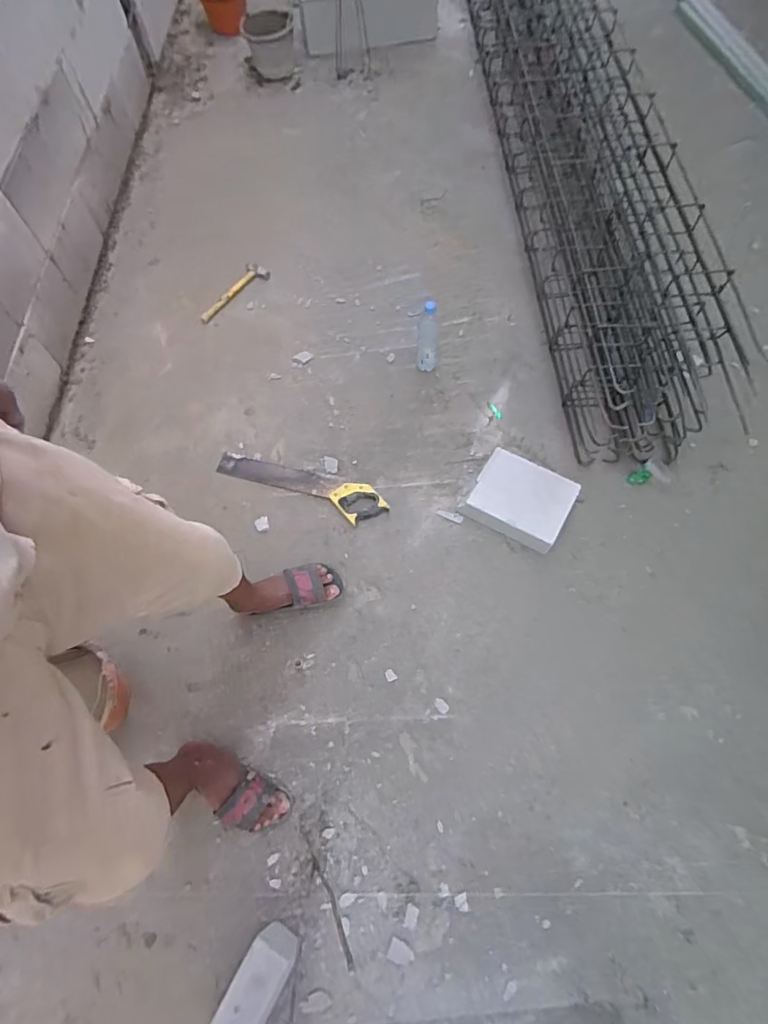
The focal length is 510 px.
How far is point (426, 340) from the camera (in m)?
1.506
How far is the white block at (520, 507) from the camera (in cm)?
138.3
